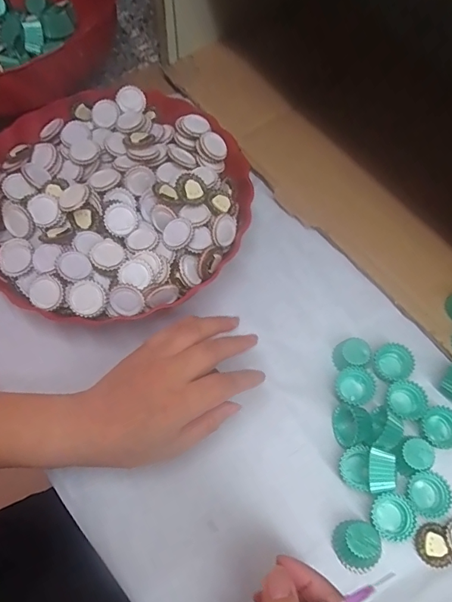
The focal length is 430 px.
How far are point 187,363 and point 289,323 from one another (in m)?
0.124

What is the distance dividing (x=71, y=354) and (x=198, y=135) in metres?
0.233

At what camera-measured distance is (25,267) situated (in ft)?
1.193

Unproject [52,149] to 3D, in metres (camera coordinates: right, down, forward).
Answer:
(-0.161, -0.137, 0.422)

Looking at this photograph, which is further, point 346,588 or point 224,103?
point 224,103

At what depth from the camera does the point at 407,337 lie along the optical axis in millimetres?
380

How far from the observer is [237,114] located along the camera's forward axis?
49.1 cm

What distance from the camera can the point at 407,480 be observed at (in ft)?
1.021

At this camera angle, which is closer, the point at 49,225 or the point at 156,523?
the point at 156,523

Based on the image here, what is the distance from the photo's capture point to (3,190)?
0.393 metres

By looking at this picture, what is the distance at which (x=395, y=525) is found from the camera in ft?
0.993

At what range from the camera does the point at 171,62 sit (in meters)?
0.530

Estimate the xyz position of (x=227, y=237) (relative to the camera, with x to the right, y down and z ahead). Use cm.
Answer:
(0.1, -5.3, 38.6)

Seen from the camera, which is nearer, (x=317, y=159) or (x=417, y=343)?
(x=417, y=343)

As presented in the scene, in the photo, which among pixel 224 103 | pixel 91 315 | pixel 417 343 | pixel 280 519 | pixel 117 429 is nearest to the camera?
pixel 117 429

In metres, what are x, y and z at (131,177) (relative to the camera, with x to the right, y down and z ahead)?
(-0.083, -0.106, 0.401)

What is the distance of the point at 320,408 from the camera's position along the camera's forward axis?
0.349 metres

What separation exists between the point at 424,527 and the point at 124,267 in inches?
11.96

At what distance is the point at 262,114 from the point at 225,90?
0.048 meters

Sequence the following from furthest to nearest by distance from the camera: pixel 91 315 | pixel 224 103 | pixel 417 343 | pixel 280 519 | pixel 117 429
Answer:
pixel 224 103
pixel 417 343
pixel 91 315
pixel 280 519
pixel 117 429

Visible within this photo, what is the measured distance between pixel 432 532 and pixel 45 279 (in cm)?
35.3

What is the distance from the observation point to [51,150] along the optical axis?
1.385ft

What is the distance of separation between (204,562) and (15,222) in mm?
313
